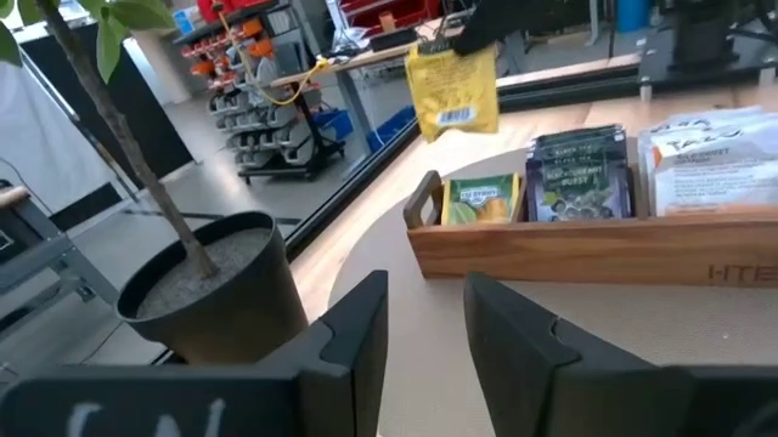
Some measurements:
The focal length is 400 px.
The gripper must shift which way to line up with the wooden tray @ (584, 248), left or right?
Right.

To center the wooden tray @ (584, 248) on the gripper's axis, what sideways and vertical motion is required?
11.4 cm right, 4.7 cm down.

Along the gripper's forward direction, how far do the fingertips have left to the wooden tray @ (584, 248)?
13.7 cm.

